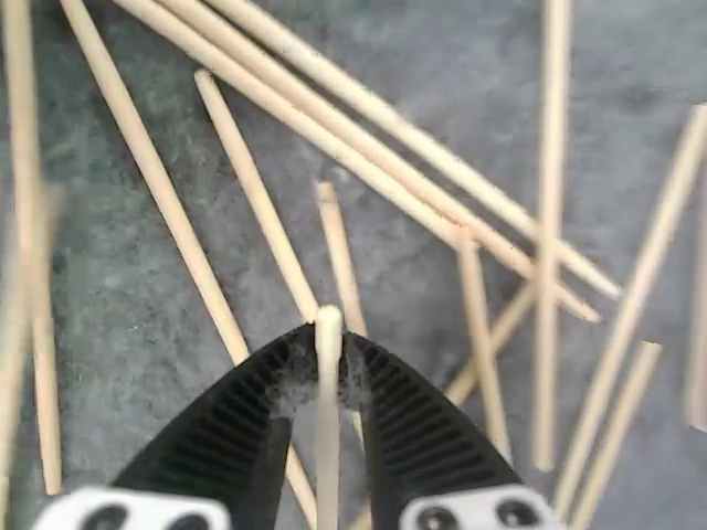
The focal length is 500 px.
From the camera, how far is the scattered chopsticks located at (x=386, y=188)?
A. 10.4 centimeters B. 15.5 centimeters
B.
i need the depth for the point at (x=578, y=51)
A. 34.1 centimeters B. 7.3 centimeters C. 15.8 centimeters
C.
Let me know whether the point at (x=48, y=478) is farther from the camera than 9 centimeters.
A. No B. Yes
B.
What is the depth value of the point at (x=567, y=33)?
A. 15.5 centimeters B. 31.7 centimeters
A.
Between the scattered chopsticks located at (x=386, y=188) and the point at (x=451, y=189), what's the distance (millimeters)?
22 millimeters
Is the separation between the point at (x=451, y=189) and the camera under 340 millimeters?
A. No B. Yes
B.
